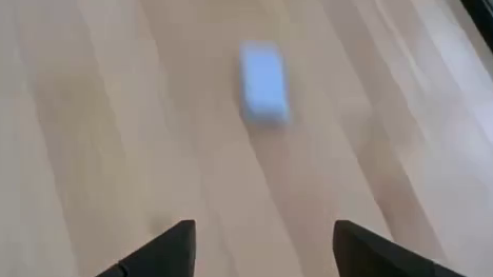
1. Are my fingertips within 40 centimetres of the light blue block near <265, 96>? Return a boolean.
true
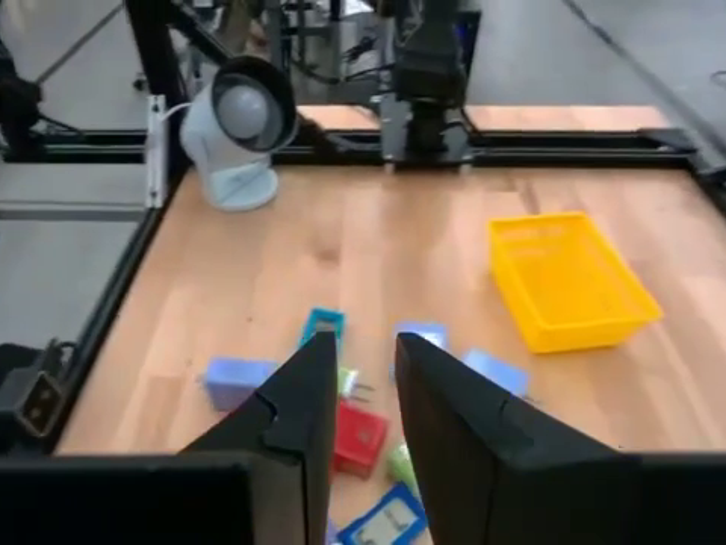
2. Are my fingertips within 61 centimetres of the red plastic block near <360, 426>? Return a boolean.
true
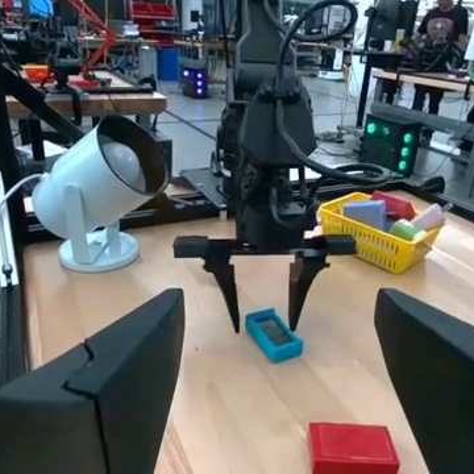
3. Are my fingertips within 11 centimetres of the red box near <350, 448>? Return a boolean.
false
